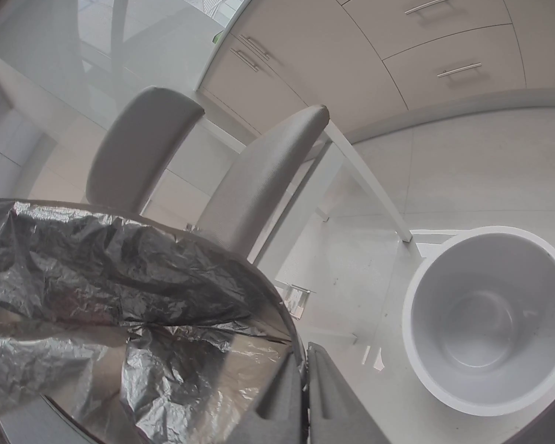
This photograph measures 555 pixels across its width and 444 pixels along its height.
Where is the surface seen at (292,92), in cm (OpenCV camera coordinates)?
(5.2, -56.9, 76.5)

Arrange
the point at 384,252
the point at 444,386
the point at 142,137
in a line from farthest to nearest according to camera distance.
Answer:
the point at 384,252 > the point at 142,137 > the point at 444,386

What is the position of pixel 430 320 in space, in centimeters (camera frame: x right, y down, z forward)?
(26.6, 16.8, 24.2)

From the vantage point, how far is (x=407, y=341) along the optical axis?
0.176 metres

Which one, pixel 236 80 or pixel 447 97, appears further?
pixel 236 80

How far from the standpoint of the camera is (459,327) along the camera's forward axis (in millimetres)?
259

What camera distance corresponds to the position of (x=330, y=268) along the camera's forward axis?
2.153 ft

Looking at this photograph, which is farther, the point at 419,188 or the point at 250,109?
the point at 250,109

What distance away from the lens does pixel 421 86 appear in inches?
18.87

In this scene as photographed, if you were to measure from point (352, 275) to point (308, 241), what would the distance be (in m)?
0.286

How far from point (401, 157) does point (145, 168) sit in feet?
2.848

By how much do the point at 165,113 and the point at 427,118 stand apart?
93.8 centimetres

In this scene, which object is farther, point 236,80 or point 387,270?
point 236,80

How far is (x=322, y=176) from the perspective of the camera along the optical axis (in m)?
0.297

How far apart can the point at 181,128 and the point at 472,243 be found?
678mm

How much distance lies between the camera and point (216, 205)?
0.410 metres

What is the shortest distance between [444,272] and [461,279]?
77 mm

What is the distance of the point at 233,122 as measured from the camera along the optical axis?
105.1 cm

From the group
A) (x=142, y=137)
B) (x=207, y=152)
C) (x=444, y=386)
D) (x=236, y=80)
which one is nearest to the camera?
(x=444, y=386)

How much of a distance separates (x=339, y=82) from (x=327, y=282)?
29.81 inches

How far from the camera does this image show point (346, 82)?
24.43 inches

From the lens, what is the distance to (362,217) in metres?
0.664

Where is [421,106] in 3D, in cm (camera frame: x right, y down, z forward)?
(51.7, -45.3, 54.3)
